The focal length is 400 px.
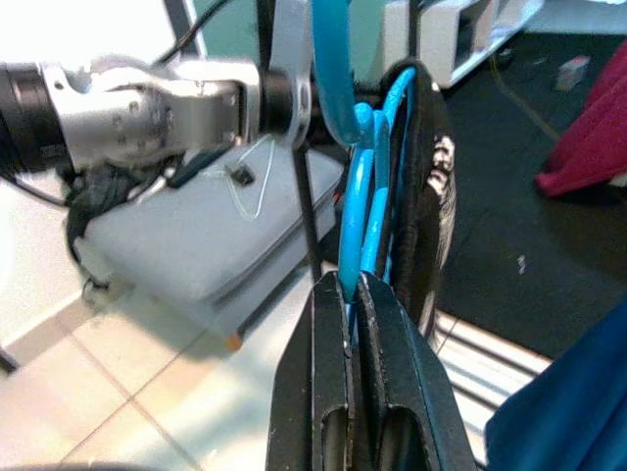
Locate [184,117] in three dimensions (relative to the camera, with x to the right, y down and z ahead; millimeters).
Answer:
(-83, -72, 255)

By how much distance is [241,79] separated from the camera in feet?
0.888

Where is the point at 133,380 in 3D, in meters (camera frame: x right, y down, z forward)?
(-0.462, 0.389, 1.013)

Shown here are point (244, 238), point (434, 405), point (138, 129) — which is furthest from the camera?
point (244, 238)

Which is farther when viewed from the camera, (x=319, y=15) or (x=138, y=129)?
(x=138, y=129)

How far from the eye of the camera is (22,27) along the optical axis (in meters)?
0.883

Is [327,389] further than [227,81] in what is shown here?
No

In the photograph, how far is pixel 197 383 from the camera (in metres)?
0.978

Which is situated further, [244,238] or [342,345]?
[244,238]

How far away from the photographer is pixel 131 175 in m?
1.011

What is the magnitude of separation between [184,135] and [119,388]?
0.972 metres

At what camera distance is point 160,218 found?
2.966 feet

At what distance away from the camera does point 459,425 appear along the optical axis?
65 mm

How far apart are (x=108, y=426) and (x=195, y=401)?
0.687ft

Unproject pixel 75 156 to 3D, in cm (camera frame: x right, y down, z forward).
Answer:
(-13.8, -4.2, 23.0)

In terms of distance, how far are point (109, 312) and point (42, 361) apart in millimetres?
207

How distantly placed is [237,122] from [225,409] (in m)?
0.819

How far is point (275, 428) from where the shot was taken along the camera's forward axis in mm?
66

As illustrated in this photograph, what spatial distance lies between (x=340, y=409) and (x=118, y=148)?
228 mm

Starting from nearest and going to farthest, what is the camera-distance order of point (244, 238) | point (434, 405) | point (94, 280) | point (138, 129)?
point (434, 405), point (138, 129), point (244, 238), point (94, 280)

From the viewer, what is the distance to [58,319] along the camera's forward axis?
46.28 inches

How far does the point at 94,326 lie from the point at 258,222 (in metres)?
0.693

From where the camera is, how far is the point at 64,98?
0.708 ft
